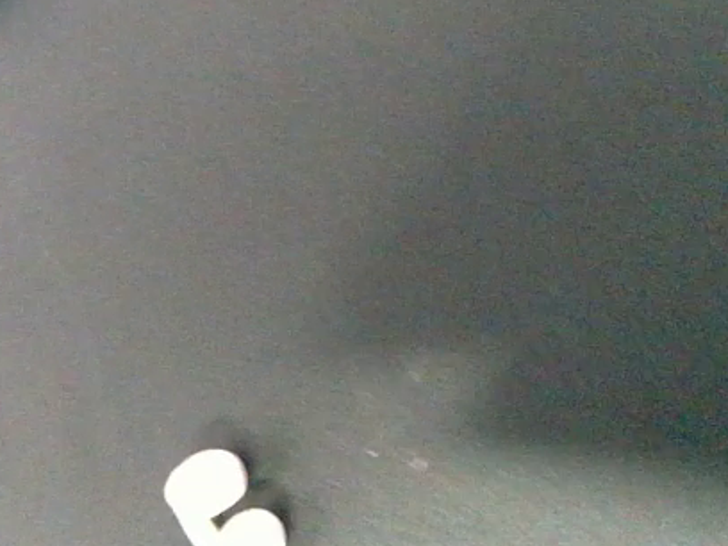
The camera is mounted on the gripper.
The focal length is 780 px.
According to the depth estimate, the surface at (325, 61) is 158 mm from the camera.
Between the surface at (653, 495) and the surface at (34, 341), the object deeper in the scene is the surface at (34, 341).
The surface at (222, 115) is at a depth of 171 mm.
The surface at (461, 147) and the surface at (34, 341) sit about 131 mm from each other.
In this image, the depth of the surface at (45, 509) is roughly 206 mm.
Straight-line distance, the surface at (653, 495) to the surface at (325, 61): 98 mm.
